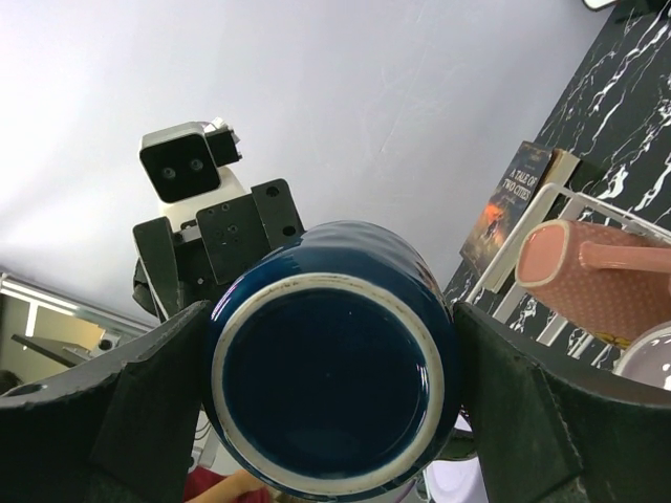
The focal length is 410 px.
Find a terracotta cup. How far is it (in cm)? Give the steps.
Pixel: (602, 277)
Endpoints: (582, 328), (613, 227)
Size in the image = √((613 - 582)² + (328 - 227)²) = 106 px
Actual size ≈ 7.1 cm
Depth = focal length · actual size / size in the image = 410 · 7.1 / 106 = 27.5 cm
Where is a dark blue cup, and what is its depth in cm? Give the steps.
Pixel: (333, 377)
Endpoints: (266, 257), (402, 483)
Size in the image = √((402 - 266)² + (483 - 257)²) = 264 px
Actual size ≈ 8.0 cm
Depth = focal length · actual size / size in the image = 410 · 8.0 / 264 = 12.4 cm
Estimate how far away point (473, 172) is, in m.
0.711
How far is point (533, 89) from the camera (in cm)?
65.7
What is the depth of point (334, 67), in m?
0.655
